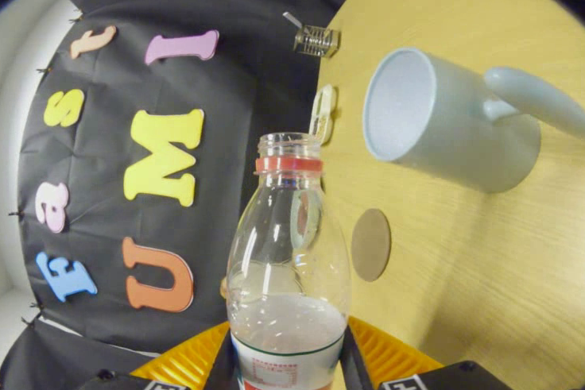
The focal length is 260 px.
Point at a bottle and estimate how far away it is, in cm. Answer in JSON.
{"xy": [288, 268], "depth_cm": 10.0}
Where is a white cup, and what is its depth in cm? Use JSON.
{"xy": [451, 125], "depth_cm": 9.5}
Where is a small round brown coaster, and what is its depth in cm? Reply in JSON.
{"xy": [373, 240], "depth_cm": 29.5}
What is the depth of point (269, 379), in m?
0.099
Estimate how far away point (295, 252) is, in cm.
10.1
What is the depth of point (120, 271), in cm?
83.4
